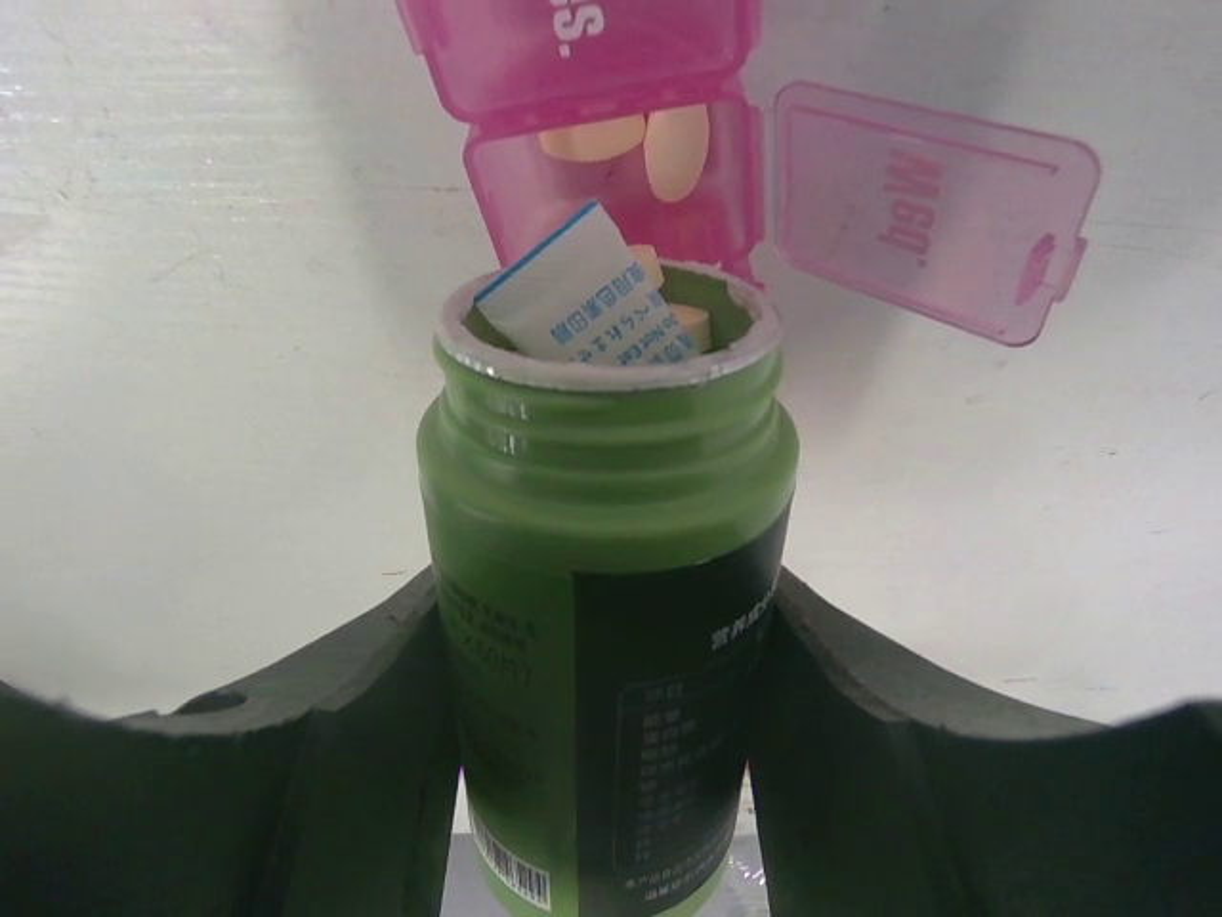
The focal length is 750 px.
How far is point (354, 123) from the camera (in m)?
0.117
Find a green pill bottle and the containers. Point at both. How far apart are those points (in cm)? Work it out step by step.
Green pill bottle: at (602, 574), depth ≈ 8.4 cm
Containers: at (573, 39), depth ≈ 8.8 cm
Offset in the image plane ≈ 6.3 cm
Depth offset = 8.8 − 8.4 = 0.4 cm
Distance = √(offset in the image plane² + depth offset²) = √(6.3² + 0.4²) = 6.3 cm
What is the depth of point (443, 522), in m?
0.090
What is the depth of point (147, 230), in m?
0.132
